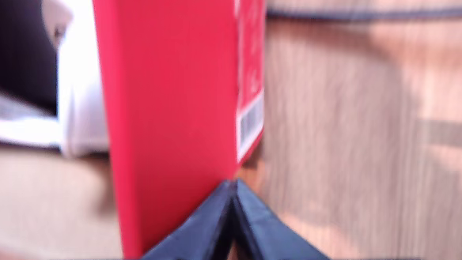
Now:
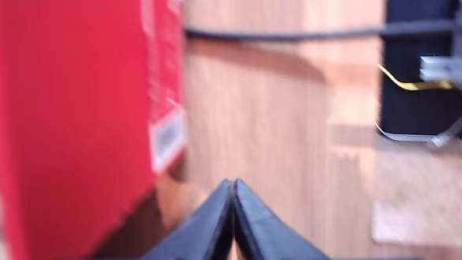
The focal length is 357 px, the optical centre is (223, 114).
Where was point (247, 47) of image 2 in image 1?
[335, 28]
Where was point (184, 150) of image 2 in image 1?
[262, 138]
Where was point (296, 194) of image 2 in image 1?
[382, 190]
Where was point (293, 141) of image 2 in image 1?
[383, 133]
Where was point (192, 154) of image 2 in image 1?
[268, 142]
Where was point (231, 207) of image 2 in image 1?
on the gripper
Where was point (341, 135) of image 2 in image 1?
[442, 129]
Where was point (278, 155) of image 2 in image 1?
[364, 147]
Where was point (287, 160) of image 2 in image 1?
[375, 153]
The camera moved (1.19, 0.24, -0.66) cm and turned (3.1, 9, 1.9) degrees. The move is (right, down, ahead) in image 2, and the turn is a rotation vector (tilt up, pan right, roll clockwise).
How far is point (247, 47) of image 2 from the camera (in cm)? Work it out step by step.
Same point in image 1: (335, 28)
Lens distortion: small
Corrected for the turn = (335, 28) rotated by (-3.1, -9, -1.9) degrees = (272, 48)
Parallax in x = 272 - 247 = 25 px
Pixels from centre = 272 - 223 = 49 px
Depth = (focal length * move right - pixels from centre * move ahead) / parallax = (357 * 1.19 - 49 * (-0.66)) / 25 = (424.83 - (-32.34)) / 25 = 457.17 / 25 = 18.3 cm
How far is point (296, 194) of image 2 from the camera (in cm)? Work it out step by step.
Same point in image 1: (382, 190)
Lens distortion: small
Corrected for the turn = (382, 190) rotated by (-3.1, -9, -1.9) degrees = (323, 201)
Parallax in x = 323 - 296 = 27 px
Pixels from centre = 323 - 223 = 100 px
Depth = (focal length * move right - pixels from centre * move ahead) / parallax = (357 * 1.19 - 100 * (-0.66)) / 27 = (424.83 - (-66)) / 27 = 490.83 / 27 = 18.2 cm
